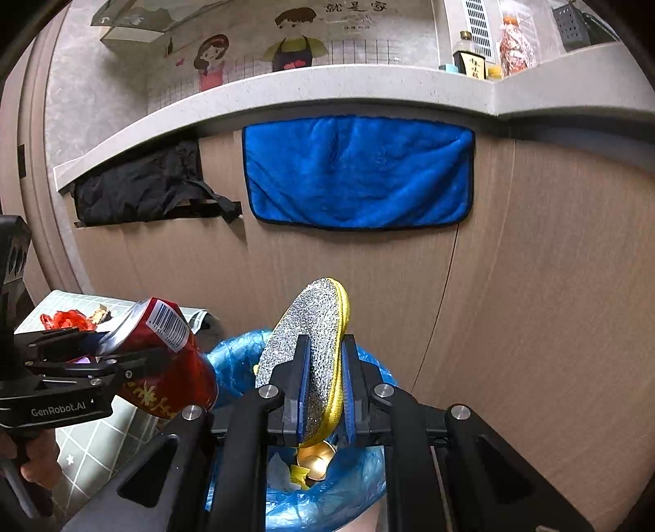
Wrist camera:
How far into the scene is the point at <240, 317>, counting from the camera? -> The point at <240, 317> sits about 21.9 in away.
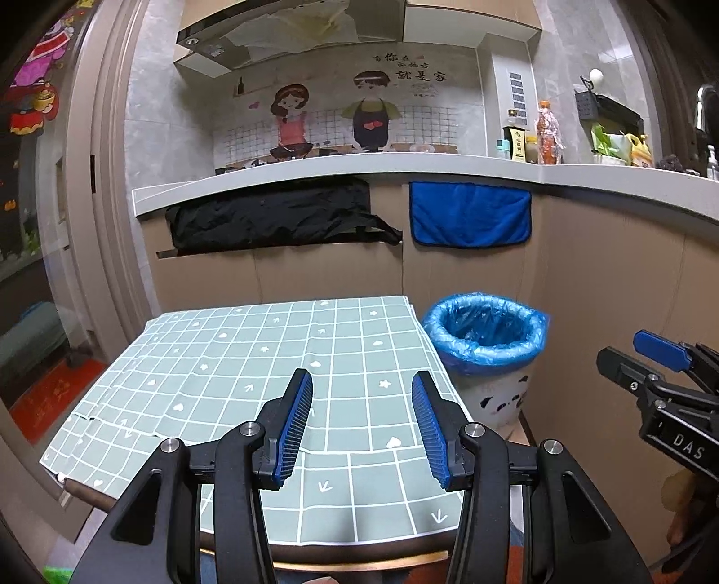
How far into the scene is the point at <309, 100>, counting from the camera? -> The point at <309, 100> sits about 40.9 in away.
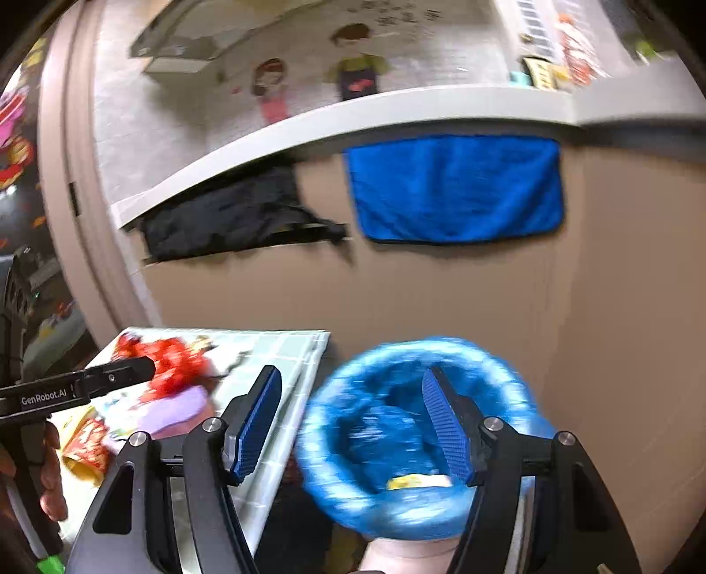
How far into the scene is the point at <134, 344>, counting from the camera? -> The point at <134, 344> sits about 15.1 in away.
